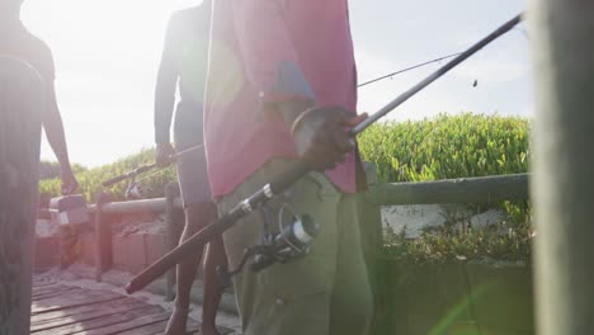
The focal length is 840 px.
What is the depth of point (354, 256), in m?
2.015
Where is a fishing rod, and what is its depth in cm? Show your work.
Position in the image: (293, 174)
Endpoints: (126, 288), (518, 18)
Size in pixels = sqrt((518 - 126)^2 + (288 - 18)^2) = 476 px
Actual size ≈ 106.2 cm
Depth = focal length * actual size / size in pixels = 840 * 106.2 / 476 = 187.4 cm
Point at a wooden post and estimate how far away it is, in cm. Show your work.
Position in the image: (171, 231)
Endpoints: (170, 300), (173, 183)
Size in pixels = sqrt((173 - 170)^2 + (300 - 183)^2) = 117 px
Actual size ≈ 52.9 cm
Depth = focal length * actual size / size in pixels = 840 * 52.9 / 117 = 379.8 cm
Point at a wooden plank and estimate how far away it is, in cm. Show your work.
Position in the image: (86, 314)
Endpoints: (31, 326), (147, 305)
Size in pixels = sqrt((147 - 31)^2 + (326 - 305)^2) = 118 px
Actual size ≈ 52.1 cm
Depth = focal length * actual size / size in pixels = 840 * 52.1 / 118 = 370.9 cm
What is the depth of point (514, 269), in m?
2.443
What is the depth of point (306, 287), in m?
1.846
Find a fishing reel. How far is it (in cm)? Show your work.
Position in the image: (276, 244)
Endpoints: (218, 279), (314, 221)
Size in pixels = sqrt((314 - 218)^2 + (279 - 221)^2) = 112 px
Actual size ≈ 24.1 cm
Depth = focal length * actual size / size in pixels = 840 * 24.1 / 112 = 180.8 cm
